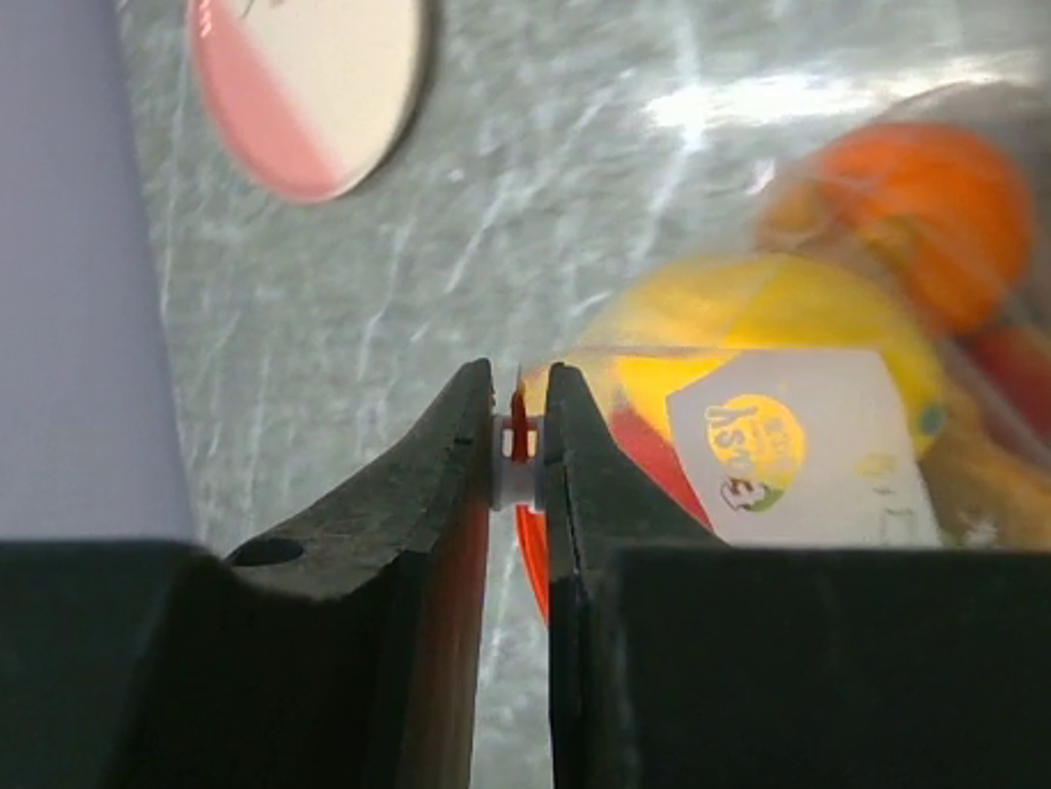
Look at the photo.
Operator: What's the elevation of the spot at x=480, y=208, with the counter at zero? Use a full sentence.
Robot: Measured up from the counter, the spot at x=480, y=208 is at 0.0 centimetres.
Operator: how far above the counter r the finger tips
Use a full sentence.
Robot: The fingertips are 25.8 centimetres off the counter.
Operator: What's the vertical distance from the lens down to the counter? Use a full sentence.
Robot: The lens's height over the counter is 37.0 centimetres.
